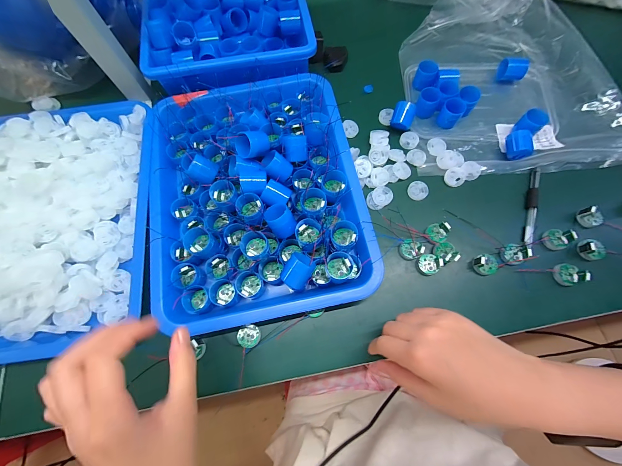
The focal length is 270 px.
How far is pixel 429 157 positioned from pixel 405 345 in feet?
0.87

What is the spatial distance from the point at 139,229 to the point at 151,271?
5.6 centimetres

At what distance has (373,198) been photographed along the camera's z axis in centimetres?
35.5

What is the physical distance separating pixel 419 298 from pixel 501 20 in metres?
0.49

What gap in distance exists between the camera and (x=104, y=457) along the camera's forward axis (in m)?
0.16

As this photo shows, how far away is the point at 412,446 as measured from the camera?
0.34m

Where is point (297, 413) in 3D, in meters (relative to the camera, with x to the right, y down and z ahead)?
(-0.024, 0.316, 0.469)

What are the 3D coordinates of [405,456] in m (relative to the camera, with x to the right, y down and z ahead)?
(0.113, 0.269, 0.321)

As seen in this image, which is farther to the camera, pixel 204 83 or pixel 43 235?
pixel 204 83

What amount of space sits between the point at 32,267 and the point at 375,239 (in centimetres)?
37.0

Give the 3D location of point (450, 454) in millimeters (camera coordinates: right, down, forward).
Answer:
(170, 271, 328)

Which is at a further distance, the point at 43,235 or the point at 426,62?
the point at 426,62

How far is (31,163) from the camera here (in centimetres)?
33.7

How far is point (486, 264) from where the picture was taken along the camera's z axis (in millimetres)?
325

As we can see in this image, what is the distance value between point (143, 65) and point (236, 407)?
1008 mm

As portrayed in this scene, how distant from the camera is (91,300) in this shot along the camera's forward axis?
31.3 centimetres

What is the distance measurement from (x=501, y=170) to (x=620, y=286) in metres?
0.20

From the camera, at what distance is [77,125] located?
36.0 cm

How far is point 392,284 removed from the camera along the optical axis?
322 millimetres

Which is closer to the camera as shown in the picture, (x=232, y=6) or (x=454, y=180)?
(x=454, y=180)

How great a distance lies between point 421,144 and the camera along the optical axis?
0.39 m
